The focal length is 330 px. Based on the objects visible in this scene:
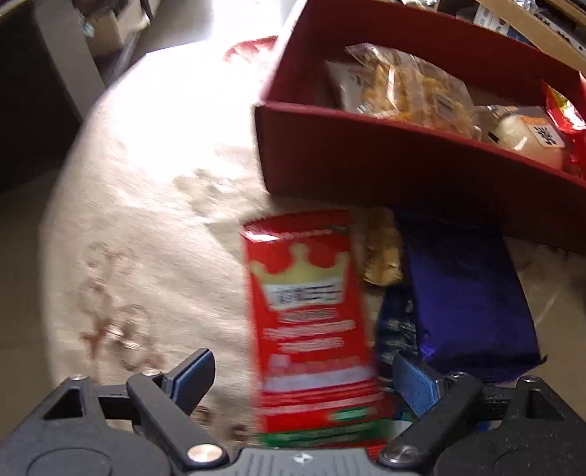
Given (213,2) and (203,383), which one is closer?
(203,383)

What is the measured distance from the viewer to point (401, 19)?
0.233 metres

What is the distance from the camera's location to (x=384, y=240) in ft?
0.587

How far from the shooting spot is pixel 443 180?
16.3 cm

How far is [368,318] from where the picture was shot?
0.526 feet

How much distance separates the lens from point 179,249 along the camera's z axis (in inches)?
7.28

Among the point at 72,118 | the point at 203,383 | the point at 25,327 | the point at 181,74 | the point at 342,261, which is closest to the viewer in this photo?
the point at 203,383

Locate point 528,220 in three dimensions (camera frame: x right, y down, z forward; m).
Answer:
(0.147, -0.016, 0.171)

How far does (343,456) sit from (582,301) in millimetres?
228

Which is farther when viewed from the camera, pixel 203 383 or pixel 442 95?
pixel 442 95

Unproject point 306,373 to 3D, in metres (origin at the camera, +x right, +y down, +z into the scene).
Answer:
(0.006, 0.062, 0.144)

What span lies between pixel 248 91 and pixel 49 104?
30.2cm

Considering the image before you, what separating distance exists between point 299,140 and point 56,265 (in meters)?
0.175

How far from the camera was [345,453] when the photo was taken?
0.185 feet

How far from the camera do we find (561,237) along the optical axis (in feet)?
0.577

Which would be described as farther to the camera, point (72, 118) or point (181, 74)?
point (72, 118)

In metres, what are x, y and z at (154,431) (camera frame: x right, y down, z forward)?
(-0.034, 0.046, 0.066)

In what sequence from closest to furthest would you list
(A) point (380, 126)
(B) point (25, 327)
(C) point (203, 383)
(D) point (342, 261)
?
(C) point (203, 383)
(A) point (380, 126)
(D) point (342, 261)
(B) point (25, 327)

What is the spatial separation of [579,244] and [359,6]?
0.838ft

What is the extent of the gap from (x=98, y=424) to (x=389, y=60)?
227 mm

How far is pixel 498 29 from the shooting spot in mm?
605

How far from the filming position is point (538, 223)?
17.1cm

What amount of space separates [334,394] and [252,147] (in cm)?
16.5
